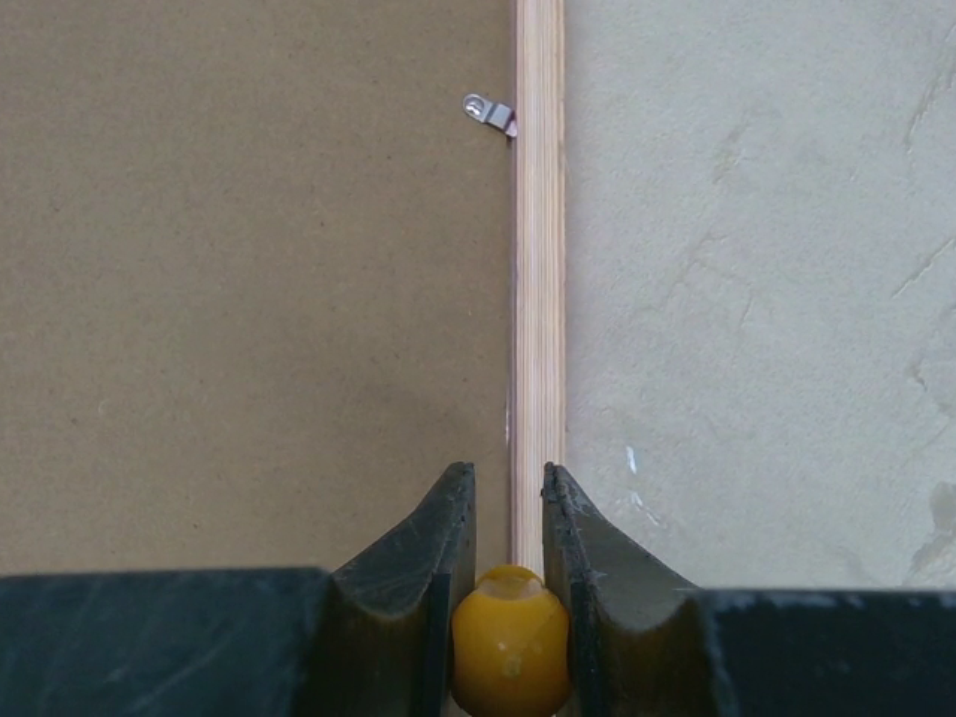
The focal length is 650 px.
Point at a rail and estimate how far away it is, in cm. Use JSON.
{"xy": [537, 269], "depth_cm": 20.6}
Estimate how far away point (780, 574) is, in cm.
23.4
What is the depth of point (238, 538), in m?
0.19
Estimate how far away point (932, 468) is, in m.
0.25
